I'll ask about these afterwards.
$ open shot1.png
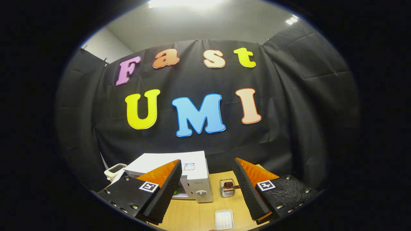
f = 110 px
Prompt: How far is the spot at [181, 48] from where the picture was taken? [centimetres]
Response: 68.0 cm

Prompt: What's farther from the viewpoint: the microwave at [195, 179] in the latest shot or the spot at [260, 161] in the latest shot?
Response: the spot at [260, 161] in the latest shot

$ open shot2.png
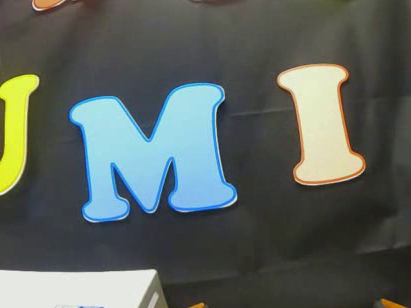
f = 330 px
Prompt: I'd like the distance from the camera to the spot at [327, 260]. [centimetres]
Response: 63.0 cm

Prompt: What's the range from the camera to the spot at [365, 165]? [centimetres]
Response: 65.5 cm

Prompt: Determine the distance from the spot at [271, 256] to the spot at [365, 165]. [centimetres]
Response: 31.6 cm

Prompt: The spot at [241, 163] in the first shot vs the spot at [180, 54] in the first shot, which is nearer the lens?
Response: the spot at [241, 163] in the first shot

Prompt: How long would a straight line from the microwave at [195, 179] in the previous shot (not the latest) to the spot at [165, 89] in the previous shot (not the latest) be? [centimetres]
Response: 65.0 cm

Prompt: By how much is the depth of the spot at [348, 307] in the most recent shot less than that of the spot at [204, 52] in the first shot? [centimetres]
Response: 12.2 cm

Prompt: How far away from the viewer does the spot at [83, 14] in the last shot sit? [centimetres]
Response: 69.0 cm

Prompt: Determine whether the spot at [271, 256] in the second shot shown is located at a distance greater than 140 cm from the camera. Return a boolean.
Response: false

